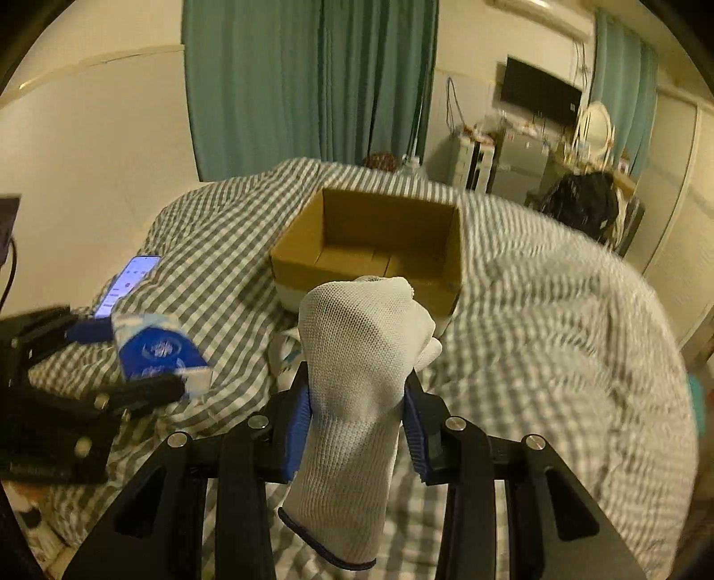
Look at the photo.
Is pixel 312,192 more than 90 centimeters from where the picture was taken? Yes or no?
No.
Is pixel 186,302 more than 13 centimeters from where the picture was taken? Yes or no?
Yes.
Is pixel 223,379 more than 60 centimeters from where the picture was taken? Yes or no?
No.
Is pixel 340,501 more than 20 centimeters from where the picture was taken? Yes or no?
No.
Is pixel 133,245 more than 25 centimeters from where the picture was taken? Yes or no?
Yes.
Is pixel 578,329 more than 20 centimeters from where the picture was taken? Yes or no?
Yes.
